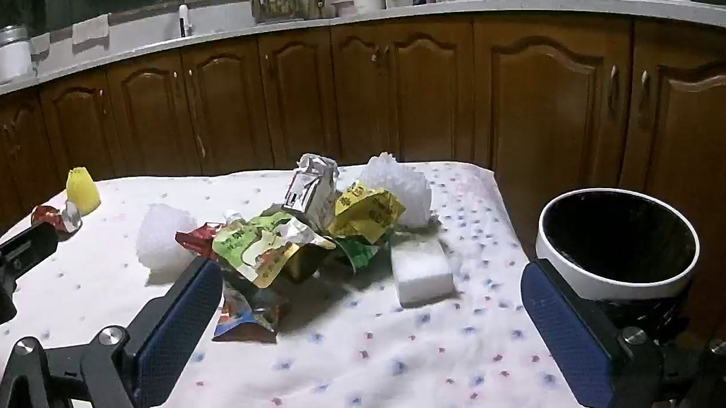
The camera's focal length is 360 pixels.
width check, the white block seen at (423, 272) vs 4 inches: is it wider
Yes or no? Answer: No.
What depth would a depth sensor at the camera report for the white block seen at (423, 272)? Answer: Approximately 11.8 inches.
